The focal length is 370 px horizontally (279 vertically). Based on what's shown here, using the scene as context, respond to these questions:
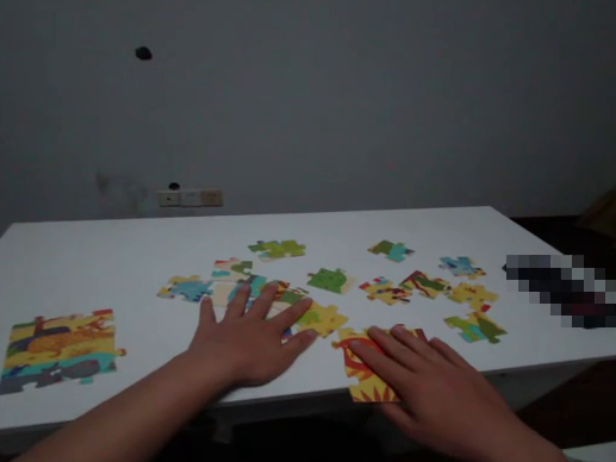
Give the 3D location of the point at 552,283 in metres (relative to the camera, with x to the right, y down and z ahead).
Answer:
(0.349, 0.102, 0.539)

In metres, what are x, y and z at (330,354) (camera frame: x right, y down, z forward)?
(0.025, 0.179, 0.381)

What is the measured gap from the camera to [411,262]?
0.573 m

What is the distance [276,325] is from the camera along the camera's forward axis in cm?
39.4

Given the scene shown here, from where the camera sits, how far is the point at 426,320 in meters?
0.448

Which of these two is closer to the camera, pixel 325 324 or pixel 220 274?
pixel 325 324

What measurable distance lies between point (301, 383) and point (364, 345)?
9.1 centimetres

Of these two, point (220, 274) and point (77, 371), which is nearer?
point (77, 371)

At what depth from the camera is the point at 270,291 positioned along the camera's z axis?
0.457 m

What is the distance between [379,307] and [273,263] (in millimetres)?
174

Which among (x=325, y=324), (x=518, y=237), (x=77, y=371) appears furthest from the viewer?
(x=518, y=237)

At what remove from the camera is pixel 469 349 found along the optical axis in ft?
1.301

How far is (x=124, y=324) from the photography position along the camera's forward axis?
397 millimetres

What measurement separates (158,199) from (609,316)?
4.770 ft

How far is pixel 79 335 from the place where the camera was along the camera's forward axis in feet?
1.234

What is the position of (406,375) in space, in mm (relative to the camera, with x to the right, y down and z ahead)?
(97, 187, 339)

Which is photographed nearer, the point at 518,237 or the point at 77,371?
the point at 77,371

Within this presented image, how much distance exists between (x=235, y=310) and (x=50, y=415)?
22.1cm

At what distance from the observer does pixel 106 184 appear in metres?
1.448

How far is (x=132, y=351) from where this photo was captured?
1.192 feet

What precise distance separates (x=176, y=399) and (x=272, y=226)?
45.6 cm

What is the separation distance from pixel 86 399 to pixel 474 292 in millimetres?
495

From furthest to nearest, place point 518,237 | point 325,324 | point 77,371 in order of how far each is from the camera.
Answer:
point 518,237
point 325,324
point 77,371
